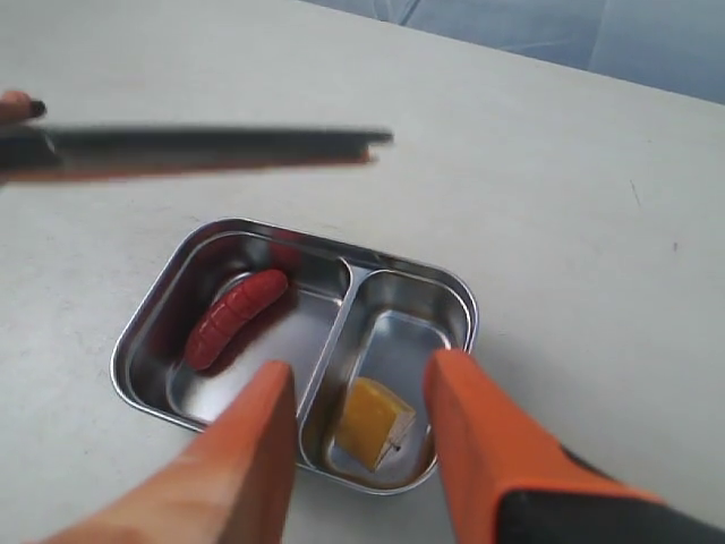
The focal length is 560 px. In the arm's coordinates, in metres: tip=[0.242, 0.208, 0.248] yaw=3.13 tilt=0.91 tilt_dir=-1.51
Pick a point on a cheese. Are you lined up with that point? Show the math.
Cheese: pixel (376, 419)
Going straight down, the gripper lands at: (391, 533)
Error right in the image ~ -0.007 m
Error up in the image ~ 0.058 m
Image right, in the arm's axes = (cos(yaw), sin(yaw)) = (cos(3.13), sin(3.13)) = (-1.000, 0.012)
Image up, in the arm's axes = (-sin(yaw), cos(yaw)) = (-0.012, -1.000)
Move = error right * image right + error up * image up = -0.007 * (-1.000, 0.012) + 0.058 * (-0.012, -1.000) = (0.006, -0.058) m
Goal = tip + move = (0.242, 0.208) + (0.006, -0.058) = (0.248, 0.150) m
Distance to move = sqrt(0.006**2 + (-0.058)**2) = 0.058 m
Lined up (within 0.02 m)? 0.058 >= 0.02, so no
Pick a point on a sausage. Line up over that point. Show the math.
Sausage: pixel (263, 288)
Going straight down, the gripper lands at: (391, 533)
Error right in the image ~ -0.094 m
Error up in the image ~ 0.164 m
Image right, in the arm's axes = (cos(yaw), sin(yaw)) = (cos(3.13), sin(3.13)) = (-1.000, 0.012)
Image up, in the arm's axes = (-sin(yaw), cos(yaw)) = (-0.012, -1.000)
Move = error right * image right + error up * image up = -0.094 * (-1.000, 0.012) + 0.164 * (-0.012, -1.000) = (0.092, -0.165) m
Goal = tip + move = (0.242, 0.208) + (0.092, -0.165) = (0.334, 0.043) m
Distance to move = sqrt(0.092**2 + (-0.165)**2) = 0.189 m
Lined up before moving (within 0.02 m)? 0.189 >= 0.02, so no
